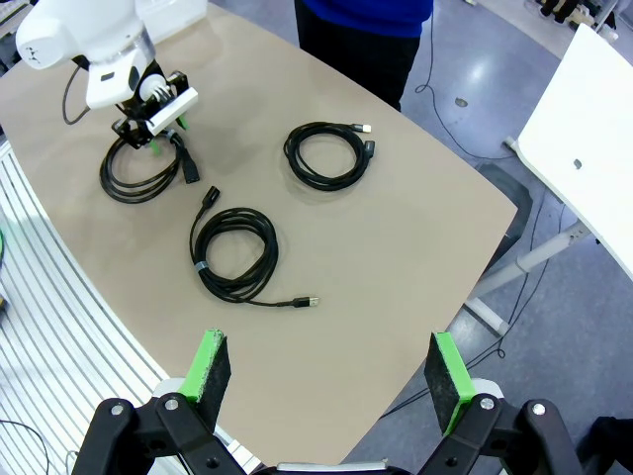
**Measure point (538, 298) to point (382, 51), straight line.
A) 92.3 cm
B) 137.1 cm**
B

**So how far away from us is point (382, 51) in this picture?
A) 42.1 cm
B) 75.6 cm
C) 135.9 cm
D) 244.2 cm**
B

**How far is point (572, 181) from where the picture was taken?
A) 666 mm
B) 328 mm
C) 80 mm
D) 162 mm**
A

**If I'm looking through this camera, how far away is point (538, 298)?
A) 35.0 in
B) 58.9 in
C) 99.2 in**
B

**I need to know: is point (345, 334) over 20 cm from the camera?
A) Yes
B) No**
A

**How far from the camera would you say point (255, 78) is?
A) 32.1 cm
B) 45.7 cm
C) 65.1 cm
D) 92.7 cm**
C

